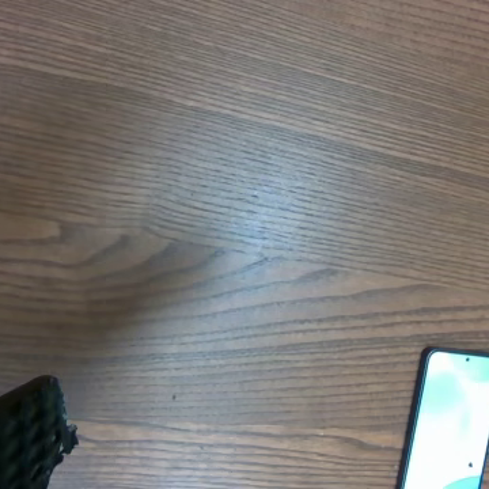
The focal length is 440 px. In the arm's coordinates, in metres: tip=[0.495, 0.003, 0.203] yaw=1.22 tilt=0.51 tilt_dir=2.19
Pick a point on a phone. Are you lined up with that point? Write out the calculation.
Phone: pixel (457, 395)
Spot straight below the gripper: (184, 283)
Error right in the image ≈ 0.215 m
Error up in the image ≈ -0.096 m
Image right, in the arm's axes = (cos(yaw), sin(yaw)) = (cos(1.22), sin(1.22)) = (0.344, 0.939)
Image up, in the arm's axes = (-sin(yaw), cos(yaw)) = (-0.939, 0.344)
Move = error right * image right + error up * image up = 0.215 * (0.344, 0.939) + (-0.096) * (-0.939, 0.344) = (0.164, 0.169) m
New position = tip + move = (0.495, 0.003) + (0.164, 0.169) = (0.659, 0.172) m
Distance to move = sqrt(0.164^2 + 0.169^2) = 0.235 m
Lined up (within 0.02 m)? 0.235 >= 0.02, so no
